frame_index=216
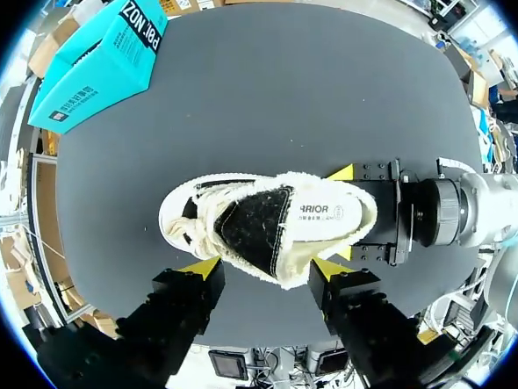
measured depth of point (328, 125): 236 millimetres
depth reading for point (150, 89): 251 millimetres
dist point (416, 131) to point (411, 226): 193 millimetres
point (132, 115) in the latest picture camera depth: 253 millimetres
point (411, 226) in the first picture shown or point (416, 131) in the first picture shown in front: Point (411, 226) in the first picture shown
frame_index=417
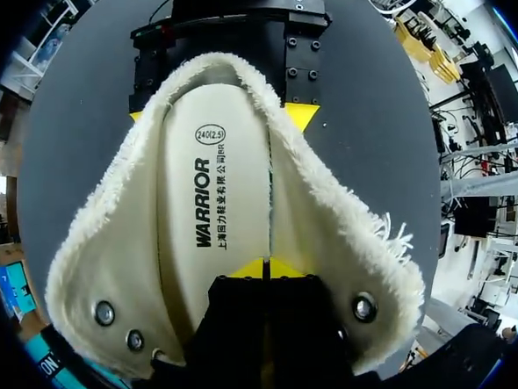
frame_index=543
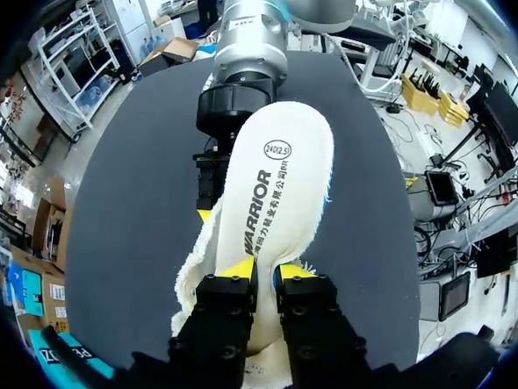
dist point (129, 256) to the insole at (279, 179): 273 millimetres
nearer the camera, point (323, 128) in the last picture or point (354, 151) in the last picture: Point (323, 128) in the last picture
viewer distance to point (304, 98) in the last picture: 321 millimetres
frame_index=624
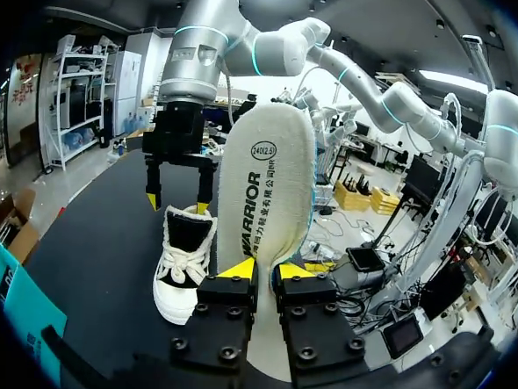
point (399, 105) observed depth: 396 millimetres
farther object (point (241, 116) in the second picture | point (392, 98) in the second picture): Point (392, 98) in the second picture
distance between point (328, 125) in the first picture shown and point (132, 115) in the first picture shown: 330 millimetres
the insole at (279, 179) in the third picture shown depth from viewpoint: 91 millimetres
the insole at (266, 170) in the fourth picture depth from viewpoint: 95 millimetres
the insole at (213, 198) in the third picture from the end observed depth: 97 millimetres
